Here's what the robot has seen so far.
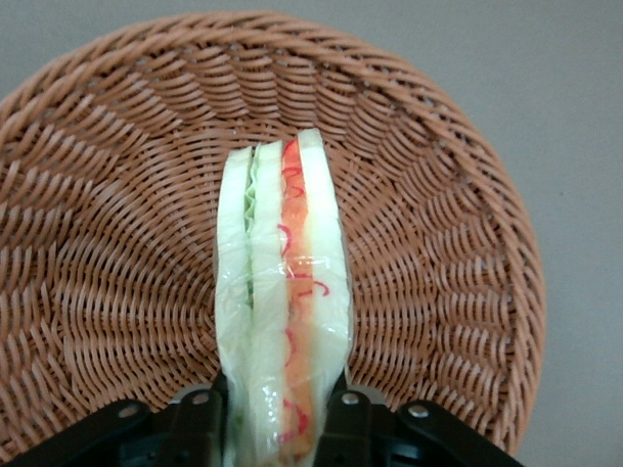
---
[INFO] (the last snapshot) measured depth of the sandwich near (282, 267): 5.6 inches.
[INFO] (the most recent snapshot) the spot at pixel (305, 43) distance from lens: 6.9 inches.
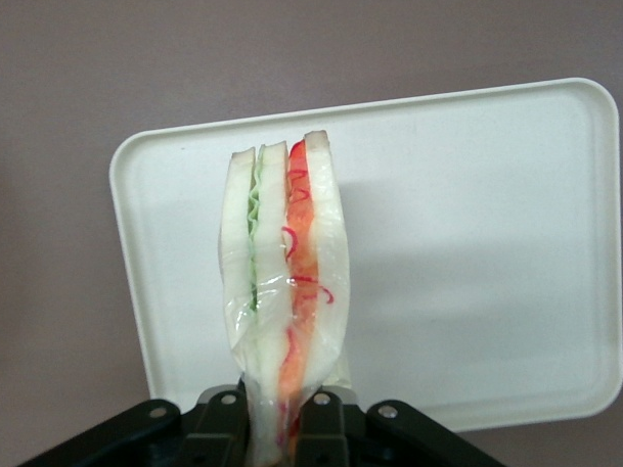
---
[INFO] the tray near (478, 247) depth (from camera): 12.4 inches.
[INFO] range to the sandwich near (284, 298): 5.3 inches.
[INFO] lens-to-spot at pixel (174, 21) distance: 11.9 inches.
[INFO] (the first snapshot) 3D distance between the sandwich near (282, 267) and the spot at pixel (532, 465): 9.3 inches.
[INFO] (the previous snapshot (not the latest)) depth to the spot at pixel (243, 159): 6.5 inches.
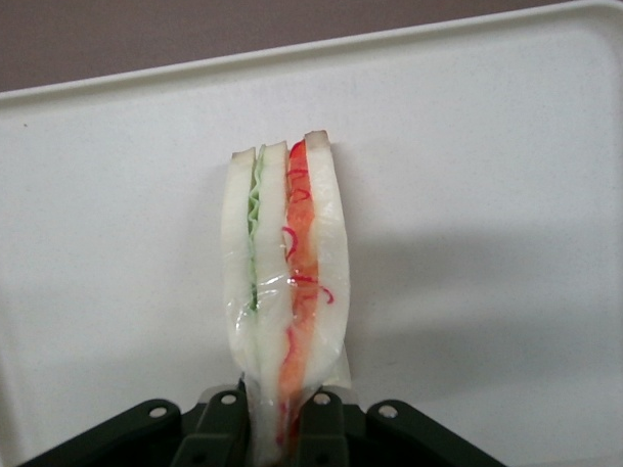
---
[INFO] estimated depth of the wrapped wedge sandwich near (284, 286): 5.1 inches.
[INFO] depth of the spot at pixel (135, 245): 8.7 inches.
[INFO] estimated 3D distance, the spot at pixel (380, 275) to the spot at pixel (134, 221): 5.5 inches.
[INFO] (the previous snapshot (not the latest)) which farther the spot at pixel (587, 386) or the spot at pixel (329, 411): The spot at pixel (587, 386).
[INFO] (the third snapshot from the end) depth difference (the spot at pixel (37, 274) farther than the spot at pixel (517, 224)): 1.3 inches.
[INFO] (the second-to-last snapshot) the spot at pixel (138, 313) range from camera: 12.5 inches.
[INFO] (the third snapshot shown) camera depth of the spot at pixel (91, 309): 8.9 inches.
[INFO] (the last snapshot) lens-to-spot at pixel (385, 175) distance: 8.3 inches.
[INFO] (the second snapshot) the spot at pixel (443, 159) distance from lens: 12.2 inches.
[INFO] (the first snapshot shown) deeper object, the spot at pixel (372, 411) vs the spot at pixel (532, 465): The spot at pixel (532, 465).
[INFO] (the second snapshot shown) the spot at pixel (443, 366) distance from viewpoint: 12.9 inches.
